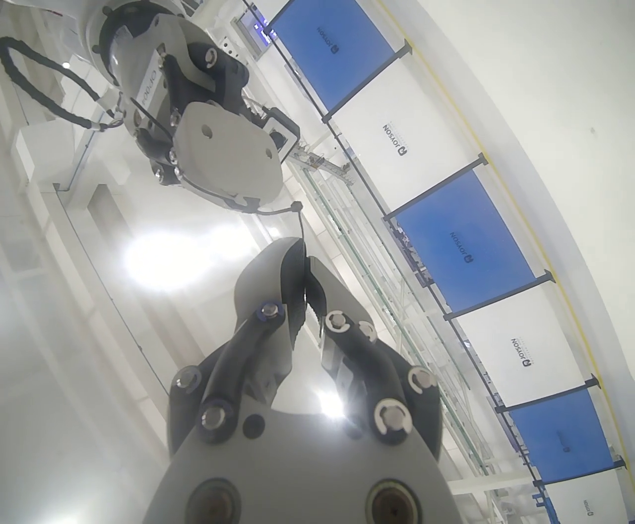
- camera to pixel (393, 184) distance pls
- In camera coordinates, pixel (393, 184) has a depth of 110.2 inches.
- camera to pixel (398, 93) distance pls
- In camera coordinates, pixel (398, 93) has a depth of 101.9 inches.
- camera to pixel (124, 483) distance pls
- In camera coordinates, pixel (124, 483) has a depth of 130.2 inches.
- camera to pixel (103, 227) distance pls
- In camera coordinates, pixel (103, 227) has a depth of 196.5 inches.
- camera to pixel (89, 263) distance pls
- In camera coordinates, pixel (89, 263) has a depth of 174.6 inches.
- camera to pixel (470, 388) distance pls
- In camera coordinates, pixel (470, 388) has a depth of 178.9 inches.
